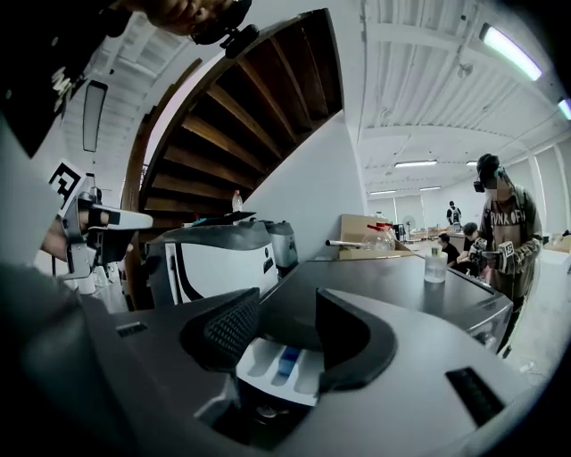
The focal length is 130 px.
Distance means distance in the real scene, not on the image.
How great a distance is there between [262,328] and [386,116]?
9.006 ft

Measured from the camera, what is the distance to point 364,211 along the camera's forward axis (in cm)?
142.0

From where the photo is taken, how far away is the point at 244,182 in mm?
1596

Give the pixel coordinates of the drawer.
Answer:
(281, 366)

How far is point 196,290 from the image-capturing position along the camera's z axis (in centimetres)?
42.5

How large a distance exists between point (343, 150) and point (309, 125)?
20.48 inches

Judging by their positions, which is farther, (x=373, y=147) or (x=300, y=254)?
(x=373, y=147)

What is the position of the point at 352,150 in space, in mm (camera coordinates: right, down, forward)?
(825, -906, 1425)

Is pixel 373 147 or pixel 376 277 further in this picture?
pixel 373 147

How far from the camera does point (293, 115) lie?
3.984 feet

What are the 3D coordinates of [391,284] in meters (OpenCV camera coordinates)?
(0.299, 0.170, 0.304)

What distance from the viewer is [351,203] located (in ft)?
4.78

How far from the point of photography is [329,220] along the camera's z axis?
1.54 meters

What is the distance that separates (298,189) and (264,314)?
152.5 cm

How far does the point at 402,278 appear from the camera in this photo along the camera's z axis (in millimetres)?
322

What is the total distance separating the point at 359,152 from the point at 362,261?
2.98 meters

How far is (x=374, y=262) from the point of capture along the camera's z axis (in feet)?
1.71

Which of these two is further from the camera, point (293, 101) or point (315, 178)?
point (315, 178)
